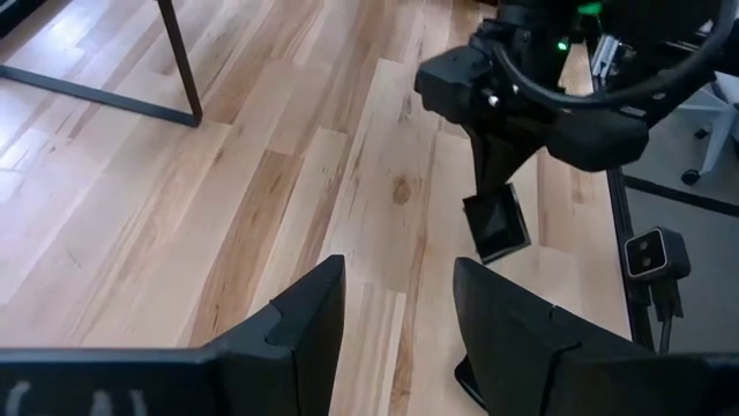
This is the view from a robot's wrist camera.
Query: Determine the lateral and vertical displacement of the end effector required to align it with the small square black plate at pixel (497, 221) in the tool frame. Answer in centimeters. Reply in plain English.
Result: The alignment correction needed for the small square black plate at pixel (497, 221) in the end effector's frame is 10 cm to the right and 7 cm down.
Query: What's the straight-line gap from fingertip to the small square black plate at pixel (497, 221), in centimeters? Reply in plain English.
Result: The distance separating the small square black plate at pixel (497, 221) from the fingertips is 25 cm.
